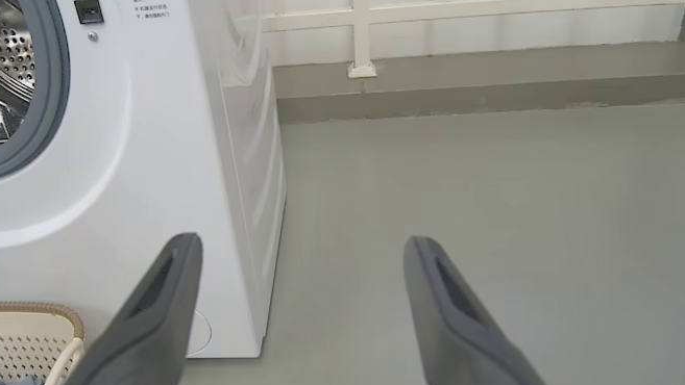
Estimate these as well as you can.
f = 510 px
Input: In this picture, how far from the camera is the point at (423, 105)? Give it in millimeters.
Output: around 1268 mm
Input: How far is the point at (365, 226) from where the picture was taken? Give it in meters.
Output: around 0.898 m
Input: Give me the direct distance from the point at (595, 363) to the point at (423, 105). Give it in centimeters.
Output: around 75.7 cm
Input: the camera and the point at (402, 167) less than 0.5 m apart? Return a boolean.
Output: false
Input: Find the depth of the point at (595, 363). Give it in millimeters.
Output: around 642 mm
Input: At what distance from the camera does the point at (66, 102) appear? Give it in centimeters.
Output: around 46.5 cm
